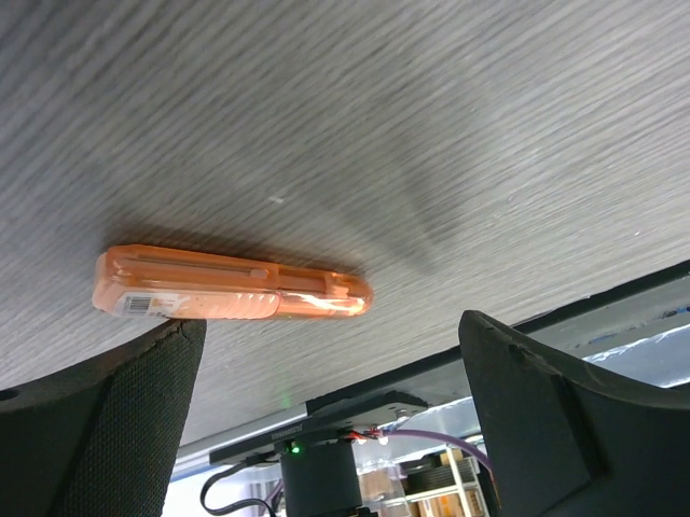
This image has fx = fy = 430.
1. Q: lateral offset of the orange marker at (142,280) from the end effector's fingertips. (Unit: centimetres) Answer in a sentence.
Laterally, the orange marker lies away from the gripper tips by 4.9cm to the left.
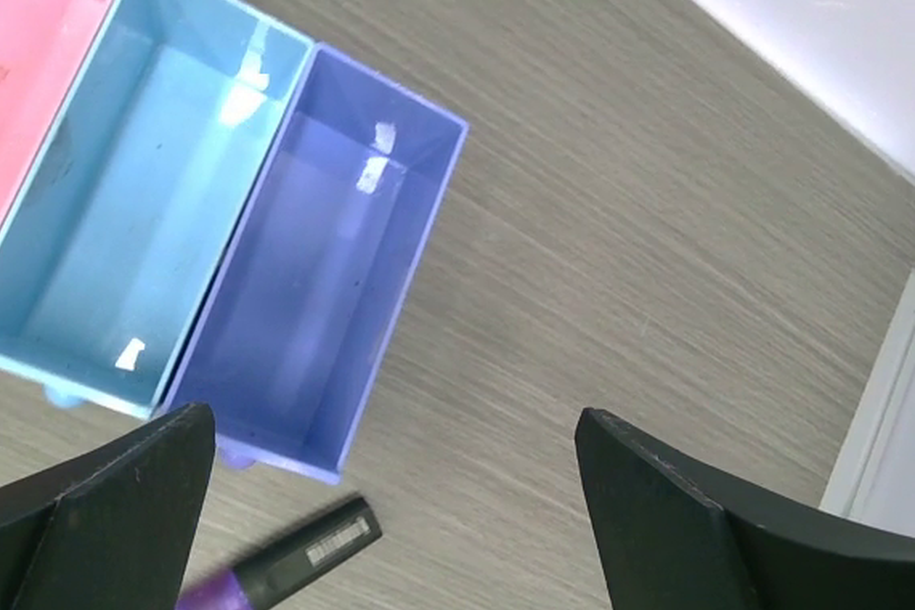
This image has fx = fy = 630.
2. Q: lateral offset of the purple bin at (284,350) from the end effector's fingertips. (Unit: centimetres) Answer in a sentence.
Laterally, the purple bin at (284,350) lies away from the gripper tips by 5.8cm to the left.
